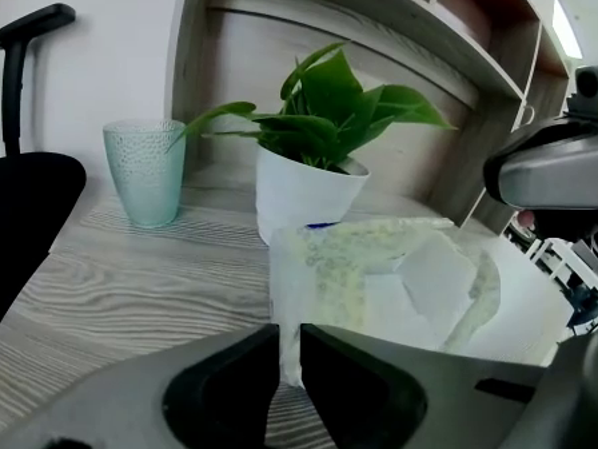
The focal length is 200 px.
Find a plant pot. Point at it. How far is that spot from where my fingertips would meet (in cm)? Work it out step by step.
Where the fingertips would meet: pixel (302, 320), depth ≈ 11.0 cm
Plant pot: pixel (296, 194), depth ≈ 15.5 cm
Forward = object depth - fingertip depth = 15.5 - 11.0 = 4.5 cm
Right of the fingertips ≈ -0.2 cm
Down from the fingertips ≈ -7.9 cm
Distance = √(forward² + right² + down²) = √(4.5² + (-0.2)² + (-7.9)²) = 9.1 cm
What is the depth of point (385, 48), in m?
0.279
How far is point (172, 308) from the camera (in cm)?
13.2
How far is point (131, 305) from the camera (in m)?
0.123
